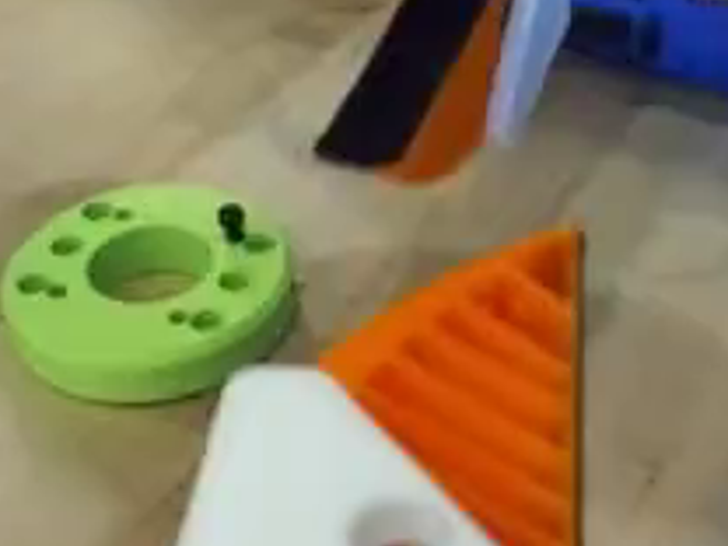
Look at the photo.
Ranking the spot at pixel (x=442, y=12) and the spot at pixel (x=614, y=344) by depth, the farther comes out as the spot at pixel (x=614, y=344).
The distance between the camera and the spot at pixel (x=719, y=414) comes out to 38.5cm.
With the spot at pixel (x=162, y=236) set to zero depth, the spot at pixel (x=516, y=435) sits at -28.8cm.
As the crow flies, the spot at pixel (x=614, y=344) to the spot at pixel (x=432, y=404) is 26.9cm.
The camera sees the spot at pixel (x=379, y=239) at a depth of 45.6cm.
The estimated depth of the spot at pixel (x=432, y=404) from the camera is 15.2cm.
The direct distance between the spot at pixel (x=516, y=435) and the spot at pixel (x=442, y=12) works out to 15.6cm.
